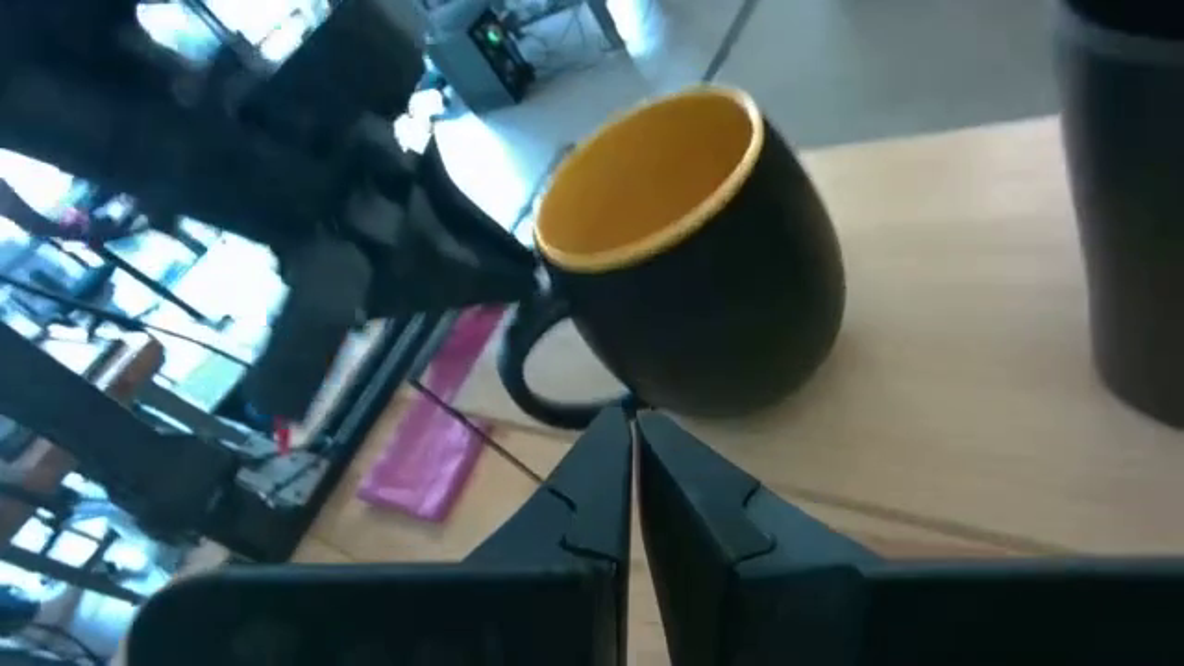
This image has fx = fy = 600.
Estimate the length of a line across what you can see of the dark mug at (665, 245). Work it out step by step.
Actual size ~ 11.7 cm
Edges: (654, 102), (679, 412)
Apparent size = sqrt((679 - 654)**2 + (412 - 102)**2) = 311 px
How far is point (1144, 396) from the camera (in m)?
0.177
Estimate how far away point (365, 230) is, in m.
0.198
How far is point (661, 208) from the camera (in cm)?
24.6
